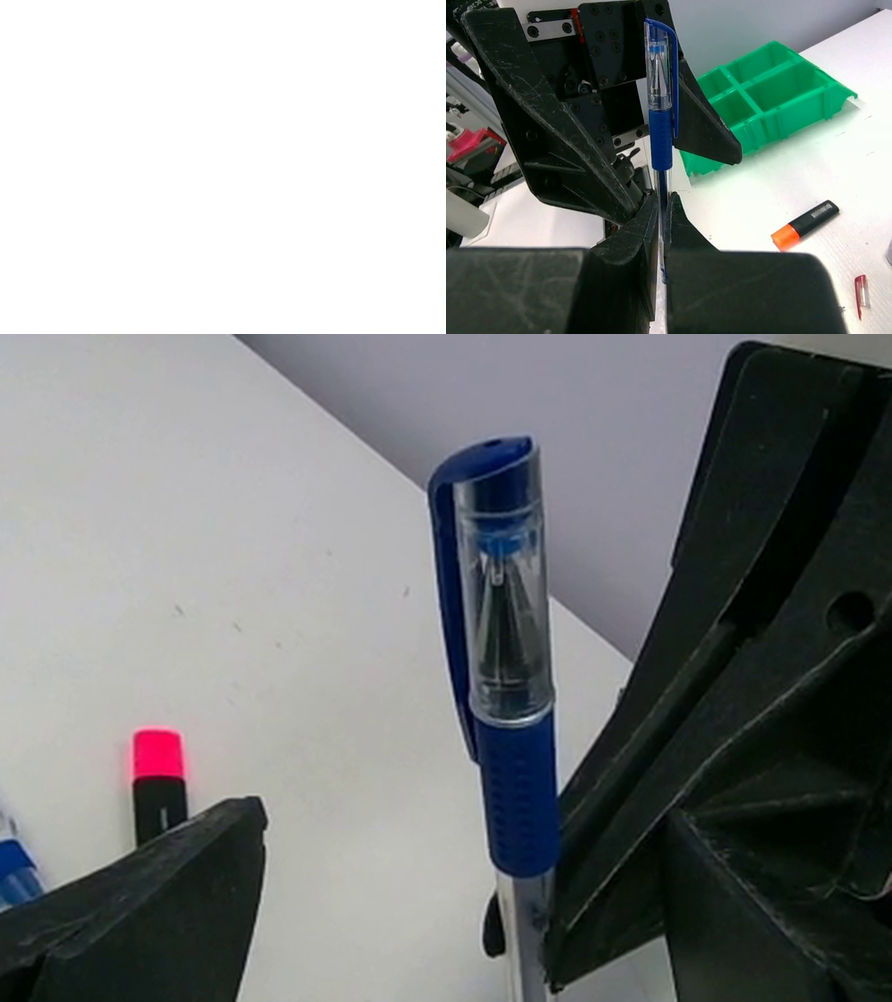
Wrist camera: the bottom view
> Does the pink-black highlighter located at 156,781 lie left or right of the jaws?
left
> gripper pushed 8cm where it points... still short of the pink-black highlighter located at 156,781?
yes
